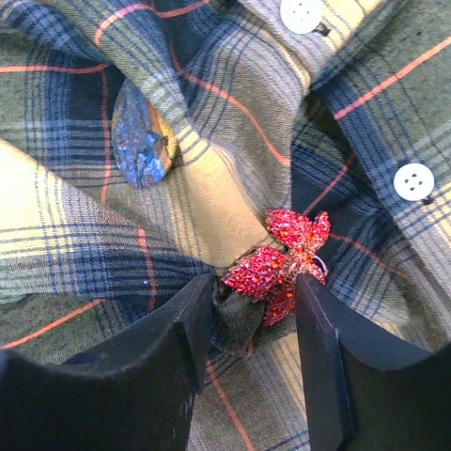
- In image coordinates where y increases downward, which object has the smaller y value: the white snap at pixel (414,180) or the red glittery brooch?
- the white snap
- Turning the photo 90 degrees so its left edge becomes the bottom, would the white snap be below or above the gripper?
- above
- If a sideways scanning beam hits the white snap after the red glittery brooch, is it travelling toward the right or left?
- right
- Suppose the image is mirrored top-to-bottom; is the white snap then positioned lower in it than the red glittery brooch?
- yes
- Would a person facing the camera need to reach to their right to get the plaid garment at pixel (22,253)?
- yes
